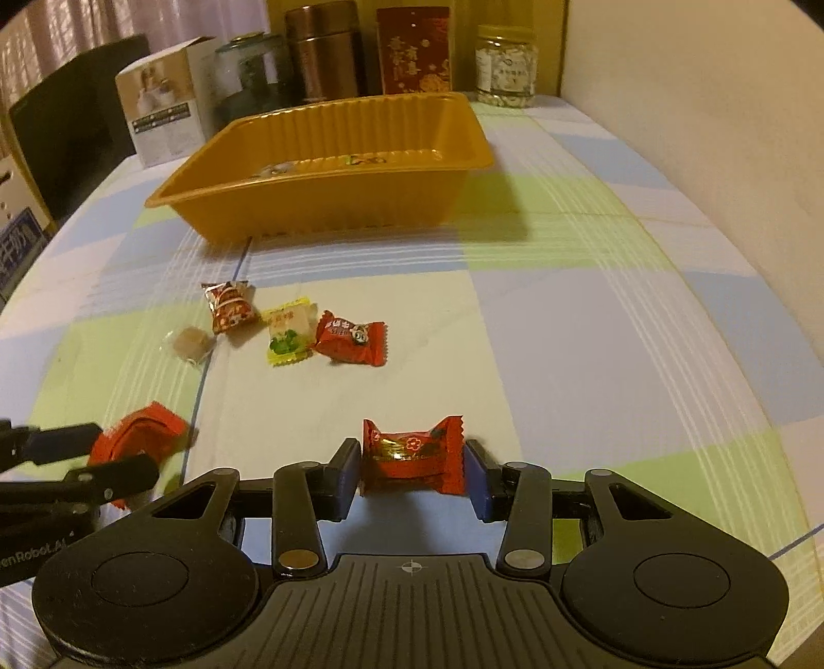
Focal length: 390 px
[request] What is the longest measurement of the red pouch @ column 341, row 340? Answer in a sentence.
[reply] It measures roughly 1.5 inches.
[request] Depth to the red pouch @ column 341, row 340, please. Tell me briefly.
[reply] Somewhere near 7.8 inches.
[request] Planning a pinch grasp on the red pouch @ column 341, row 340: how wide is it? Tell me briefly.
[reply] Looks like 0.8 inches.
[request] Find the distance between the orange plastic tray and the camera. Tell me briefly.
[reply] About 14.8 inches from the camera.
